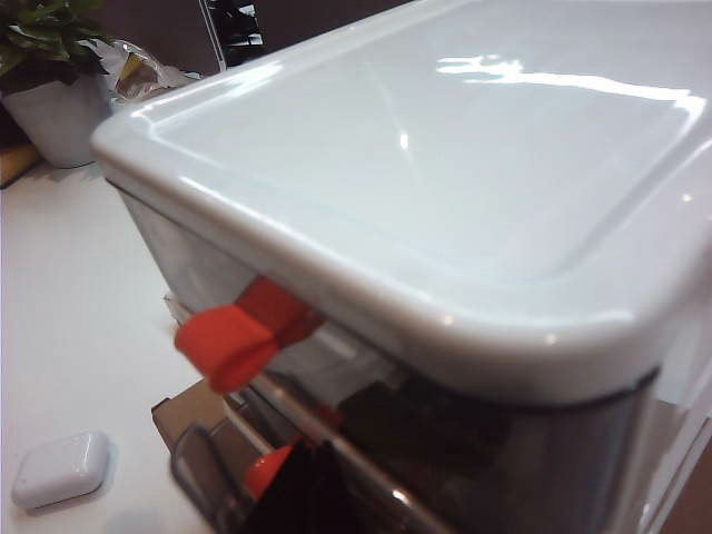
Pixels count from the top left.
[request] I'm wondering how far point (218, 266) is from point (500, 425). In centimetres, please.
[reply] Around 6.3cm.
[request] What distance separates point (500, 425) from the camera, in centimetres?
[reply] Around 6.5cm.
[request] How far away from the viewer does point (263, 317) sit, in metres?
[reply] Around 0.093m.
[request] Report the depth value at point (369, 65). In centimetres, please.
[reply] Around 13.8cm.
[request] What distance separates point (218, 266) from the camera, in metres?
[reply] Around 0.102m.
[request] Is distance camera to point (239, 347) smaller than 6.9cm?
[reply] No.
